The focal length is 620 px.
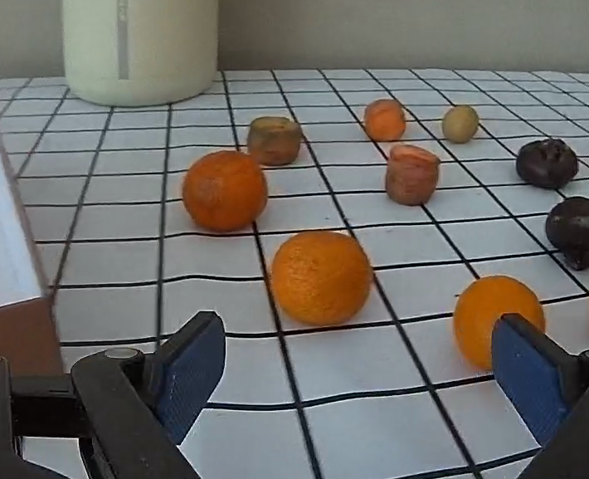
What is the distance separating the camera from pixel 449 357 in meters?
0.23

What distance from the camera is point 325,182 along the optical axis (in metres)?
0.36

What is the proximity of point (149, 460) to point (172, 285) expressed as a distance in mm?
194

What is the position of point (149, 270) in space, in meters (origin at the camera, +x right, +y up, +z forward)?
(-0.065, -0.015, 0.276)

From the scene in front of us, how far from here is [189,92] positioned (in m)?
0.49

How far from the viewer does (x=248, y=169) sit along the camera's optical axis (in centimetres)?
30.1

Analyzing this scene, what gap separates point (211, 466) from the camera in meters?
0.18

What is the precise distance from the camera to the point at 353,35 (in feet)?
2.01

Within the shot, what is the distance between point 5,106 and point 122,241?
0.26m

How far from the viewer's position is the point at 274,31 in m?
0.60

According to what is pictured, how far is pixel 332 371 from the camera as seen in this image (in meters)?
0.22

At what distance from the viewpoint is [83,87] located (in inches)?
18.60

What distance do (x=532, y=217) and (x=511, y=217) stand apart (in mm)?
13

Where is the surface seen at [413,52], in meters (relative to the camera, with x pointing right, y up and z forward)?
(0.125, 0.198, 0.630)

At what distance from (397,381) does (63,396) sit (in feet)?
0.48

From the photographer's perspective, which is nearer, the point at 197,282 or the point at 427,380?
the point at 427,380

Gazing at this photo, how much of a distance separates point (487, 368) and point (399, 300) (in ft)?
0.19

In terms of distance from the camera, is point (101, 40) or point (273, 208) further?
point (101, 40)

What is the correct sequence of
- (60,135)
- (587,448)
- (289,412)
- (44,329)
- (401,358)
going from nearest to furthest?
(587,448) → (44,329) → (289,412) → (401,358) → (60,135)

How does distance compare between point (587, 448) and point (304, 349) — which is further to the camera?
point (304, 349)

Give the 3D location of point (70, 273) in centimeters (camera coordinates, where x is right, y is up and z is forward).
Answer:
(-10.3, -1.7, 27.1)

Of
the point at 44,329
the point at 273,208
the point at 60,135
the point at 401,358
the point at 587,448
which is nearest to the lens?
the point at 587,448

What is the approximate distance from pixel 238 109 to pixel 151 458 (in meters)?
0.42
